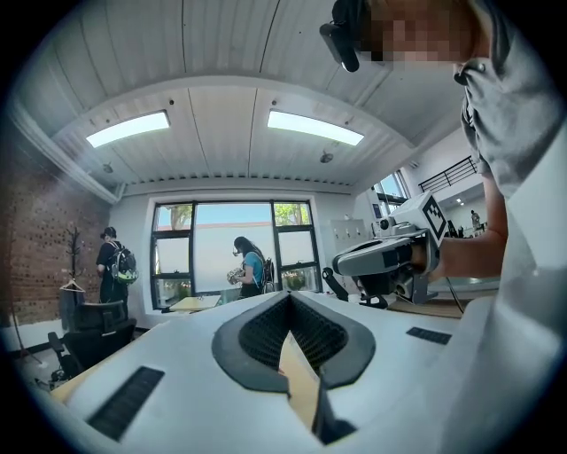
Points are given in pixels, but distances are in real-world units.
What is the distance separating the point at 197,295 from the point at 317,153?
3.341m

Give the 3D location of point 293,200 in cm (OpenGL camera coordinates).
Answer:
(17.4, 65.8, -310.7)

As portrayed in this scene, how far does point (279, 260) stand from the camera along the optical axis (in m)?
2.651

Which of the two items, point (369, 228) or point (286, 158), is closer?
point (286, 158)

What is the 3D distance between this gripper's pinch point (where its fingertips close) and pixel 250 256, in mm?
1466

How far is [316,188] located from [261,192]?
1.240m

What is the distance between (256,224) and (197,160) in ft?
5.331

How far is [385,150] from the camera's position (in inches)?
74.88

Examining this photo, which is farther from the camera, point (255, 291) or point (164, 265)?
point (164, 265)

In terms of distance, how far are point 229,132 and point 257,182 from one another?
45.17 inches

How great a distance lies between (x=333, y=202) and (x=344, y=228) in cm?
88.9

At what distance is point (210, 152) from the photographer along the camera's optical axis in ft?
5.550

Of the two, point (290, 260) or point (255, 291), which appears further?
point (290, 260)

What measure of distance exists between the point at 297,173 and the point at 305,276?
7.084 ft

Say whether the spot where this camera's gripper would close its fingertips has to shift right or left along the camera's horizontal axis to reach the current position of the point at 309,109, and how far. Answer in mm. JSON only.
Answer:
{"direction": "right", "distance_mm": 265}

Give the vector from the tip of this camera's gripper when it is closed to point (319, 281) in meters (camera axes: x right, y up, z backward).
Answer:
(0.720, -1.118, -2.671)

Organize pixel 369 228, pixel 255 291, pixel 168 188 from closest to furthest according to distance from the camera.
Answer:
pixel 255 291, pixel 168 188, pixel 369 228

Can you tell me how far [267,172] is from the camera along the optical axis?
240.1 cm

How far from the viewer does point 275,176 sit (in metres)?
2.553

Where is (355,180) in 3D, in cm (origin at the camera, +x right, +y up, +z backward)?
(169.4, 117.9, -294.1)

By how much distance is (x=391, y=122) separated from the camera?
133.0cm

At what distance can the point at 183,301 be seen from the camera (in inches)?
58.41

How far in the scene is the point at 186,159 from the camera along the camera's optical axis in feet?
5.467

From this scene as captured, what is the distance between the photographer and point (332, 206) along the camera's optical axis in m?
3.038

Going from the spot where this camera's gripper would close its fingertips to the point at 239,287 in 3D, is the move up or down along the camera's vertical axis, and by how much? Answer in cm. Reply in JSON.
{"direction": "down", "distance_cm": 108.8}

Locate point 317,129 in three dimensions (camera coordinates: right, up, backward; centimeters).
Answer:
(32.5, 102.9, -118.3)

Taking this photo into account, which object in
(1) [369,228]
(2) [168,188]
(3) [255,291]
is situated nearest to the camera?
(3) [255,291]
